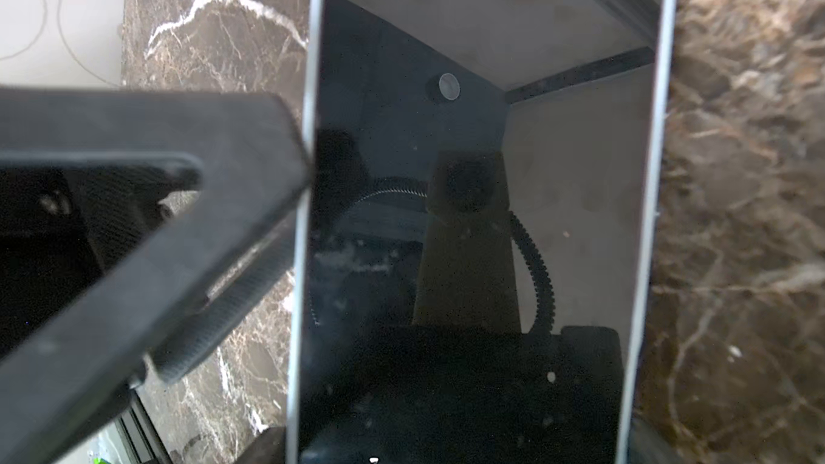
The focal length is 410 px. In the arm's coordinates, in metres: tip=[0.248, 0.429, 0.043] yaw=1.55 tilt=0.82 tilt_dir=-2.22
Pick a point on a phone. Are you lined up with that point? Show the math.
Phone: pixel (401, 367)
Where the gripper would land if it went straight down: (451, 442)
Gap right in the picture ≈ -0.003 m
Gap up in the picture ≈ 0.019 m
Picture right, in the arm's axes = (cos(yaw), sin(yaw)) = (cos(1.55), sin(1.55)) = (0.021, 1.000)
Picture up, in the arm's axes = (-sin(yaw), cos(yaw)) = (-1.000, 0.021)
Move = gap right * picture right + gap up * picture up = -0.003 * (0.021, 1.000) + 0.019 * (-1.000, 0.021) = (-0.019, -0.003) m
New position = tip + move = (0.248, 0.429) + (-0.019, -0.003) = (0.229, 0.426) m
Length of the move = sqrt((-0.019)^2 + (-0.003)^2) = 0.019 m
Lined up (within 0.02 m)? 0.019 < 0.02, so yes
